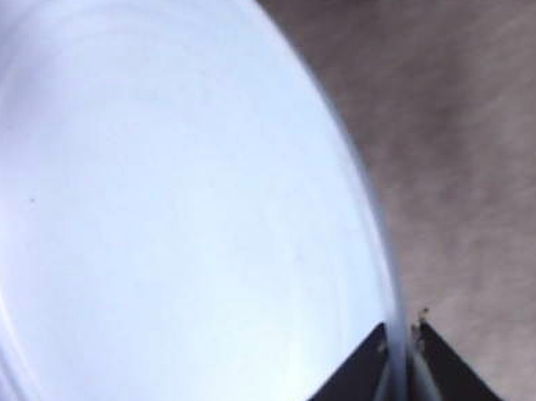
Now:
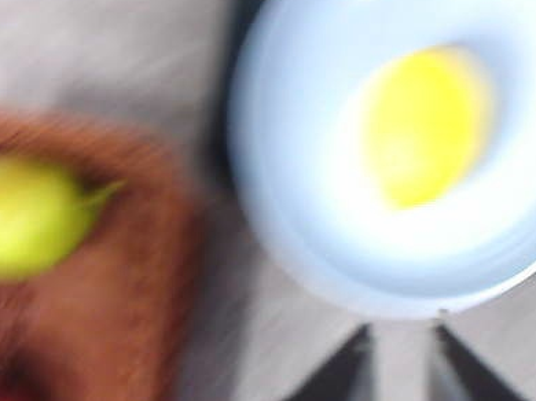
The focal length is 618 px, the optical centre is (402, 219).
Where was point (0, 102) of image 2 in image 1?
out of view
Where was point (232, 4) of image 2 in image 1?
out of view
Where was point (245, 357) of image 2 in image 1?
hidden
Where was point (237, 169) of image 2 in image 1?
out of view
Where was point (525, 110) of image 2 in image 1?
out of view
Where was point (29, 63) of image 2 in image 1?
out of view
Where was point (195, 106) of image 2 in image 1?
out of view
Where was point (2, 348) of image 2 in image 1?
out of view
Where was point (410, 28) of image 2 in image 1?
out of view
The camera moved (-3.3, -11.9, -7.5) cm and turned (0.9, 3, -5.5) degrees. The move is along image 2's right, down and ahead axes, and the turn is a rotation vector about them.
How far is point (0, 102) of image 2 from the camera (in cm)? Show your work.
Same point in image 1: out of view, so can't triangulate
Estimated depth: about 47.7 cm
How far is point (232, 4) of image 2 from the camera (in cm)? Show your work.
Same point in image 1: out of view, so can't triangulate
Estimated depth: about 38.0 cm
